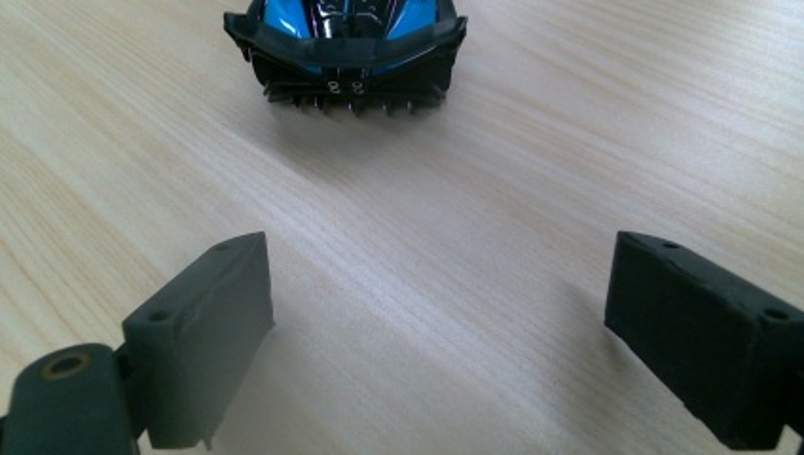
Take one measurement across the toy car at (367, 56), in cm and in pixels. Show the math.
True size ≈ 6.5 cm
Edge pixels: (245, 56), (454, 56)
Size in the image = 454 - 245 = 209 px
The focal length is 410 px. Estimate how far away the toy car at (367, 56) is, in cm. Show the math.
Depth = focal length × true size / size in the image = 410 × 6.5 / 209 = 12.8 cm
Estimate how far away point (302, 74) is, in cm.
12.6
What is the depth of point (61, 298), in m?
0.109
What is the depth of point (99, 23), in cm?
16.9
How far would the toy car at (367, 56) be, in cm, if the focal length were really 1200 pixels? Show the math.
Depth = focal length × true size / size in the image = 1200 × 6.5 / 209 = 37.3 cm
